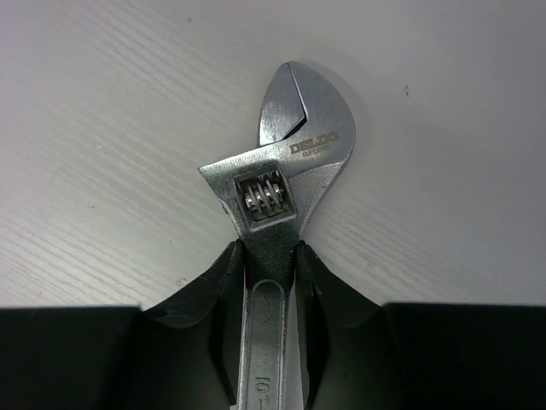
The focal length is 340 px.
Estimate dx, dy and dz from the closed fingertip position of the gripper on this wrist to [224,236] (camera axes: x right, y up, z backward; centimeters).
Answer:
(-2.0, 0.6, -0.2)

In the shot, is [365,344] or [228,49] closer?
[365,344]

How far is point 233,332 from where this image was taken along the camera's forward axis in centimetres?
9.9

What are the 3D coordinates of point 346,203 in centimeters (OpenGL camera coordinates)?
(3.4, 0.0, -14.8)

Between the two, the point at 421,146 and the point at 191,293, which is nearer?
the point at 191,293

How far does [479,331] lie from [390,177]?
0.122 m

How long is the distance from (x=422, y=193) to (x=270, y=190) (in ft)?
0.222

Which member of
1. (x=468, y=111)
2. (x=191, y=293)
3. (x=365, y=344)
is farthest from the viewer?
(x=468, y=111)

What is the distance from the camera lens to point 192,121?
14.7 cm

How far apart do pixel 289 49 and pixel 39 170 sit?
124 mm

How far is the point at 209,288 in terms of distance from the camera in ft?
0.303

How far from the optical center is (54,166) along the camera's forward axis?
0.150 meters

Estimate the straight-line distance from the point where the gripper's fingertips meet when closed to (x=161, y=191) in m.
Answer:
0.055

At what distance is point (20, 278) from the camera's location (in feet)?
0.509

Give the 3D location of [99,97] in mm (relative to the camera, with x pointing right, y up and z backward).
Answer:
(-75, 47, -147)

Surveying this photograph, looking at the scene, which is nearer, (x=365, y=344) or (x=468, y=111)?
(x=365, y=344)

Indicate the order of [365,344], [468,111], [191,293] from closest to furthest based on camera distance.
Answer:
[365,344], [191,293], [468,111]

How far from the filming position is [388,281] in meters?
0.151

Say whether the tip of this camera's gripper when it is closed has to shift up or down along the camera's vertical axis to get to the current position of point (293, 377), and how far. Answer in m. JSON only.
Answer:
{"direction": "down", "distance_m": 0.060}

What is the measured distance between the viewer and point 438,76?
0.469 feet

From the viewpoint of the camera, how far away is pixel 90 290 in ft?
0.508

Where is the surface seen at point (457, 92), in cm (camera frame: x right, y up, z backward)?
(8.1, 4.8, -14.3)

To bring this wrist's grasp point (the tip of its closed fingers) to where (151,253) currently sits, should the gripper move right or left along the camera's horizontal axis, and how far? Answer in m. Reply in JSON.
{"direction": "left", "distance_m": 0.054}

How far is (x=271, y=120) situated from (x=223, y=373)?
0.098m

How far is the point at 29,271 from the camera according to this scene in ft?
0.508

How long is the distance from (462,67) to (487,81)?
12 millimetres

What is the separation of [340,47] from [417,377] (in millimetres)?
140
